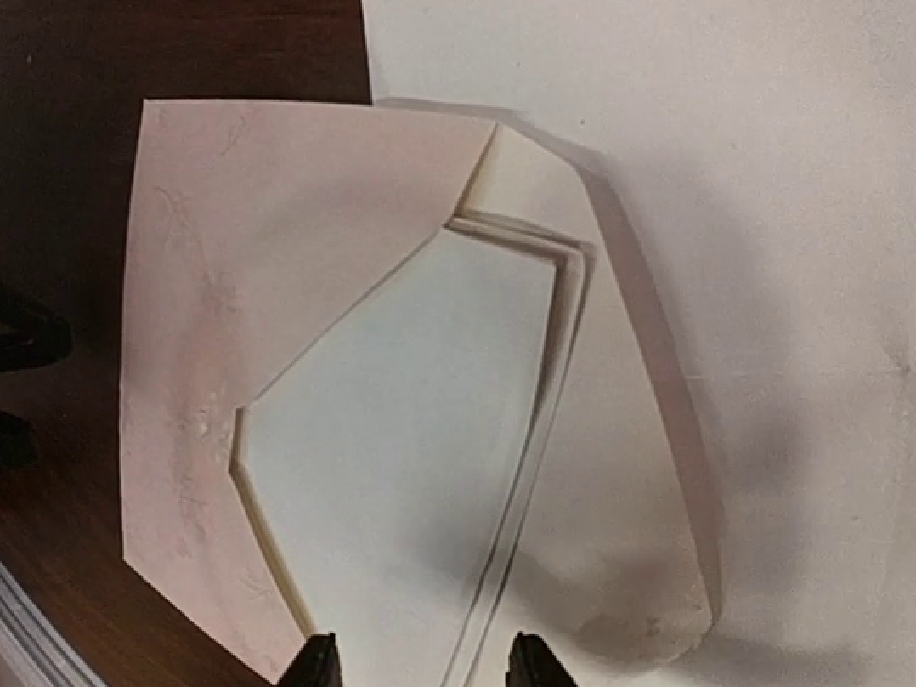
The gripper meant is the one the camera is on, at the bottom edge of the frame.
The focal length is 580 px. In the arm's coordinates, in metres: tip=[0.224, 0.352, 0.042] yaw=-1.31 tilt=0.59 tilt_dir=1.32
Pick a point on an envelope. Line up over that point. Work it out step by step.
Envelope: at (393, 436)
Spot straight below the gripper: (487, 597)
Offset right in the image ≈ -0.022 m
Offset up in the image ≈ 0.034 m
Image right, in the arm's axes = (cos(yaw), sin(yaw)) = (cos(-1.31), sin(-1.31)) = (0.258, -0.966)
Image up, in the arm's axes = (-sin(yaw), cos(yaw)) = (0.966, 0.258)
Move = offset right · image right + offset up · image up = -0.022 · (0.258, -0.966) + 0.034 · (0.966, 0.258) = (0.027, 0.030) m
Goal = tip + move = (0.224, 0.352) + (0.027, 0.030) = (0.251, 0.382) m
Length of the move = √(0.027² + 0.030²) = 0.040 m
Lined up before the move (within 0.02 m)? 0.040 ≥ 0.02, so no
